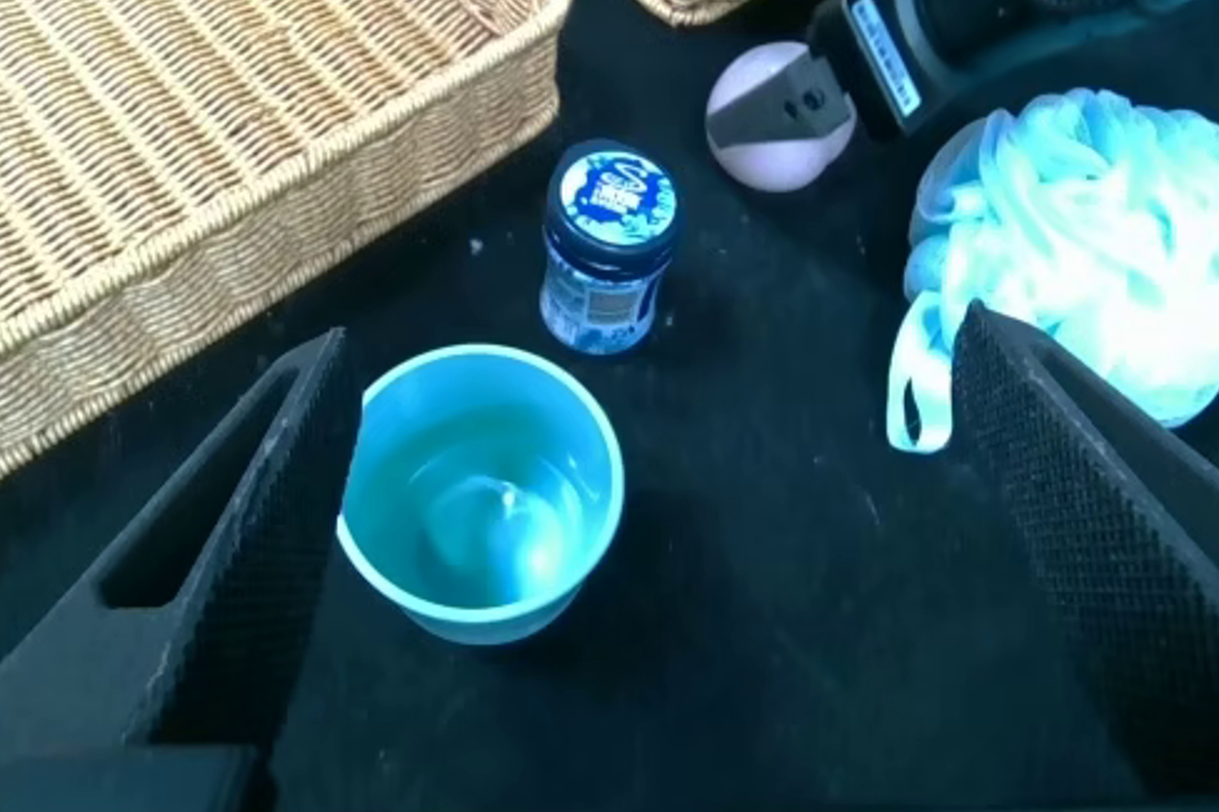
Which is nearer to us in this shot, the teal cup at pixel x=483, y=508 or the wicker basket at pixel x=138, y=111? Use a full sentence.

Between the teal cup at pixel x=483, y=508 and the wicker basket at pixel x=138, y=111, the one more in the foreground is the teal cup.

How much distance separates the camera from the small blue-lidded jar at pixel x=610, y=198? A rough figure will do. Use a full sentence.

The camera is separated from the small blue-lidded jar at pixel x=610, y=198 by 28 centimeters.

Does the small blue-lidded jar at pixel x=610, y=198 fit in 6.9 centimeters of space side to side? Yes or no?

yes

